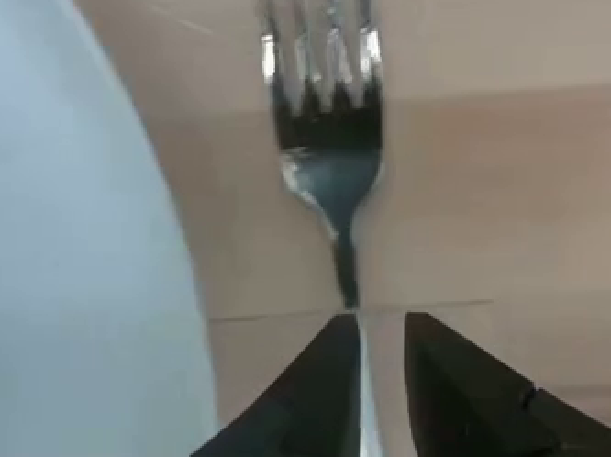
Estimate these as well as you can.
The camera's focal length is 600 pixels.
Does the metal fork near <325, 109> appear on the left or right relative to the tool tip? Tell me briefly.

Looks like left.

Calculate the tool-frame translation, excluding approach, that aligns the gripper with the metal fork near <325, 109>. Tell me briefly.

Move 0.4 in left and 1.5 in up.

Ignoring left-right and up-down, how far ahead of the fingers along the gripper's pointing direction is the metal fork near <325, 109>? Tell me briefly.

0.9 in forward.

